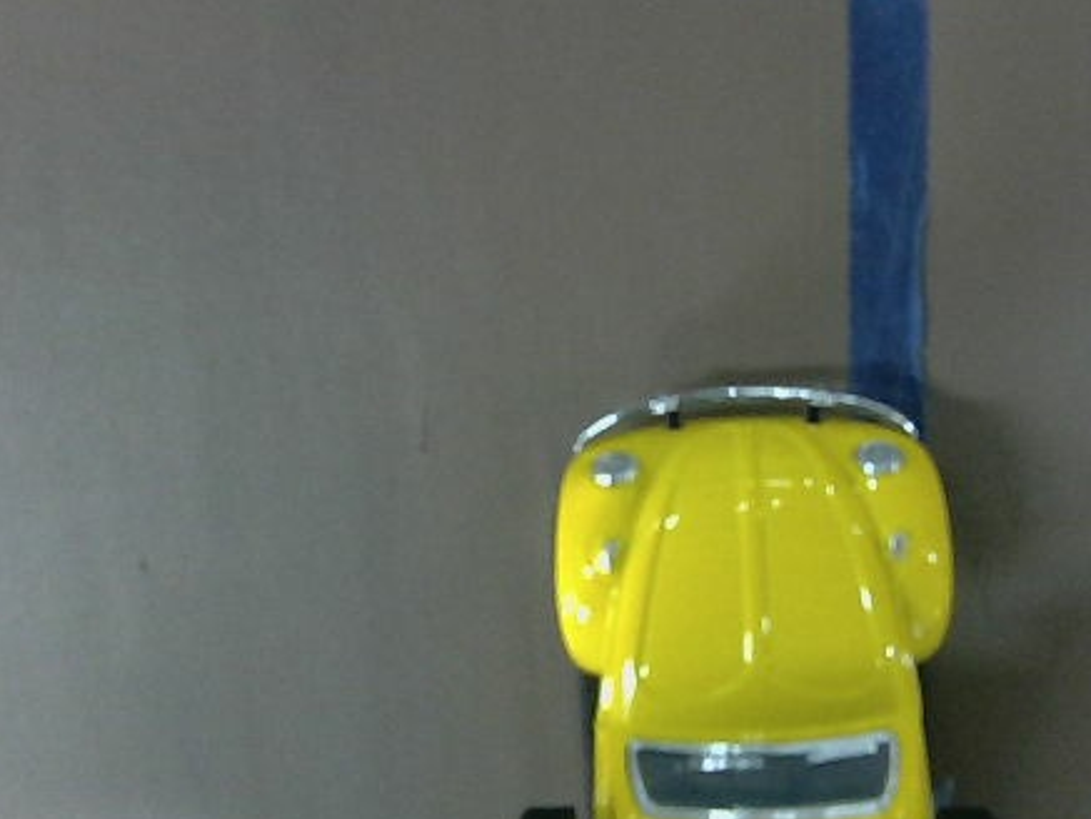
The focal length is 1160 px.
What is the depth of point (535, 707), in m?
0.162
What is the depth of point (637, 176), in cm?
15.2
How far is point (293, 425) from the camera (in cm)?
15.7
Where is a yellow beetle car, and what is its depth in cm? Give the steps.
Position in the image: (755, 555)
Edges: (595, 720), (919, 720)
Span in the image = 919 - 595 = 324 px
Actual span ~ 3.7 cm
Depth = focal length * actual span / span in the image = 1160 * 3.7 / 324 = 13.2 cm
